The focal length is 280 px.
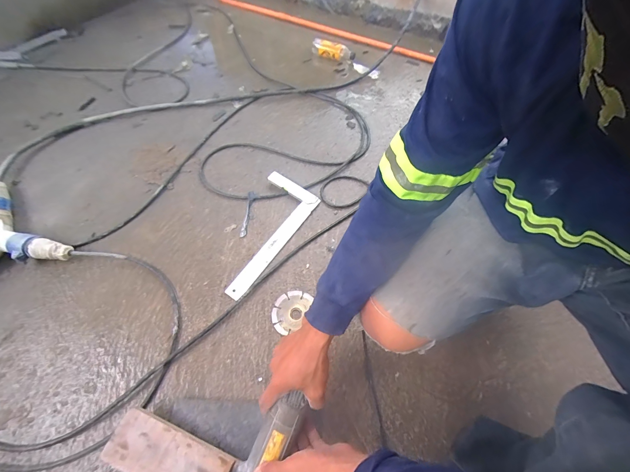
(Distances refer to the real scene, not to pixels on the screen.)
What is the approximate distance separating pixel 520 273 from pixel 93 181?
106.7 cm

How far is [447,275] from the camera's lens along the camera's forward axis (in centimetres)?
37.3

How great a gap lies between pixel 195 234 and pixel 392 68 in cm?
104.3

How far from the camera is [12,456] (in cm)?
48.5

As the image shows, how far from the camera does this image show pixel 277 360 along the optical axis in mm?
442

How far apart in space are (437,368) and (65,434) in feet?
2.383

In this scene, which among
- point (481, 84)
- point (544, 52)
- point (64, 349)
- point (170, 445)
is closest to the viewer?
point (544, 52)

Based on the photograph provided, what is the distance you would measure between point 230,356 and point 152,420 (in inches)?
6.35

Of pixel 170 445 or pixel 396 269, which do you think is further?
pixel 170 445

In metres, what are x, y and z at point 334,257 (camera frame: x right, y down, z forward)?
(0.030, 0.032, 0.420)

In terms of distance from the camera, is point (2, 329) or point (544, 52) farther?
point (2, 329)

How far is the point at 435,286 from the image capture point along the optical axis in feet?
1.225

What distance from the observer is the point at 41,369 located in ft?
1.826

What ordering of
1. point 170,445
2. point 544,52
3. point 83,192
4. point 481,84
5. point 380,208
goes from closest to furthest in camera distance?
1. point 544,52
2. point 481,84
3. point 380,208
4. point 170,445
5. point 83,192

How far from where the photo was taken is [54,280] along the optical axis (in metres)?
0.650

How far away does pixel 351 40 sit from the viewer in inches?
49.40

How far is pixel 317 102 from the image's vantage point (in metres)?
1.029

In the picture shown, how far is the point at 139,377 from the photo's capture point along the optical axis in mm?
559

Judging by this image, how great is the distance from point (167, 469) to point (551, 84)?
0.689 meters

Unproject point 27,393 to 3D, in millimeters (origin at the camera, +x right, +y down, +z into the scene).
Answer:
(-560, 306, 536)

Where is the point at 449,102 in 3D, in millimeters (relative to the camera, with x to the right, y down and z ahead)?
(131, -130, 269)

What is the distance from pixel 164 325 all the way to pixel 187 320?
0.049m

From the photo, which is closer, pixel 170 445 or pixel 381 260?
pixel 381 260
